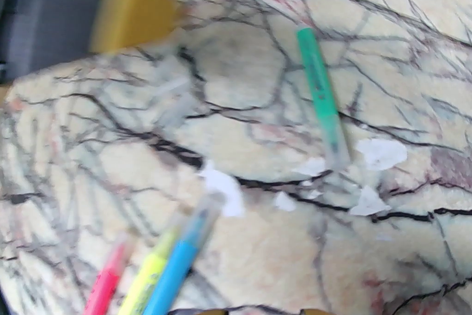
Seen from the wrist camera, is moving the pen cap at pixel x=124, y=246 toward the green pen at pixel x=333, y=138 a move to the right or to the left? right
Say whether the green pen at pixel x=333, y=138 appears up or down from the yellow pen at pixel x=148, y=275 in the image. up
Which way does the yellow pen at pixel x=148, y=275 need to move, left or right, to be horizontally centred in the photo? right
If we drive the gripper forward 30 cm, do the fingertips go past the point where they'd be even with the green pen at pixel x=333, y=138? Yep.
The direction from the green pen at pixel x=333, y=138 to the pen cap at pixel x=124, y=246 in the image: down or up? down
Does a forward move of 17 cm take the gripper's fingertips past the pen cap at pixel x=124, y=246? Yep.
